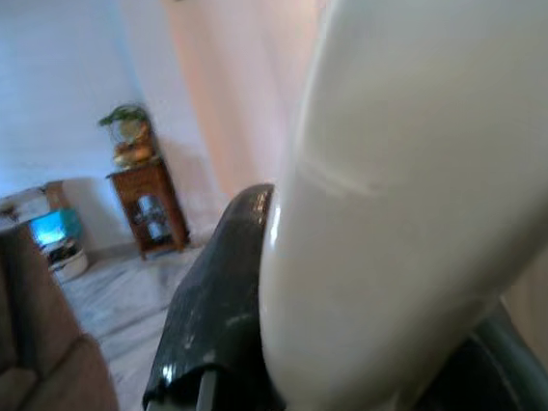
If I'm looking through this camera, how far away is the spot at (431, 86)? Reply in plain English.
=> About 61 millimeters.
How far off is the spot at (513, 170) from the spot at (425, 127)? Reply in plain English.
=> Roughly 14 millimeters.
The spot at (454, 23) is how far from the camera? Reply in plain English.
=> Estimated at 59 millimeters.
depth of the spot at (345, 91)
Reply in plain English.
=> Close to 67 millimeters.
